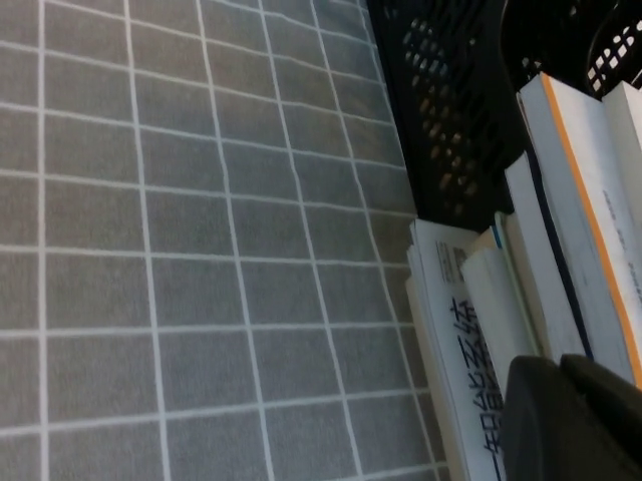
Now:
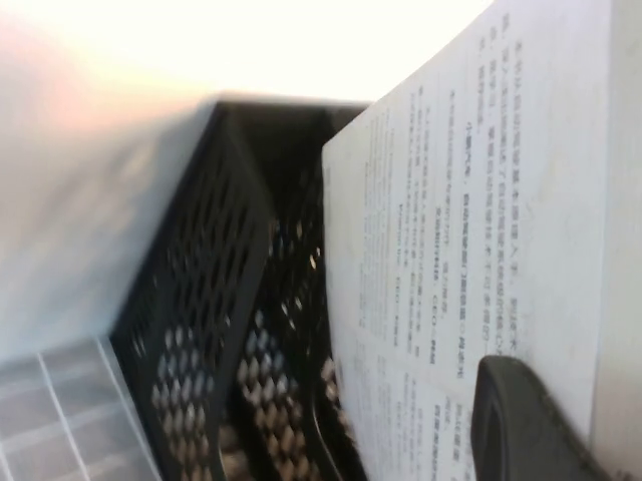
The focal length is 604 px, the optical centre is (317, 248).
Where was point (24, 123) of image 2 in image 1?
out of view
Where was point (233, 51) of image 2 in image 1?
out of view
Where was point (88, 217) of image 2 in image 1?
out of view
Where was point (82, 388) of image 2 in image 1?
[325, 15]
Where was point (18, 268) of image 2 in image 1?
out of view
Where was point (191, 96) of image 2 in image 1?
out of view
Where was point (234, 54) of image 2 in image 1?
out of view
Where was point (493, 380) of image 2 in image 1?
on the gripper
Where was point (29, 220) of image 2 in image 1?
out of view
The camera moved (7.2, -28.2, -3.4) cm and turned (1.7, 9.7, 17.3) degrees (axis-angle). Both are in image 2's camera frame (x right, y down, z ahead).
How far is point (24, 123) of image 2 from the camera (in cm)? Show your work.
Same point in image 1: out of view, so can't triangulate
Depth ≈ 30.9 cm
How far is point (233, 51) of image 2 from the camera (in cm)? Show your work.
Same point in image 1: out of view, so can't triangulate
Depth ≈ 34.1 cm
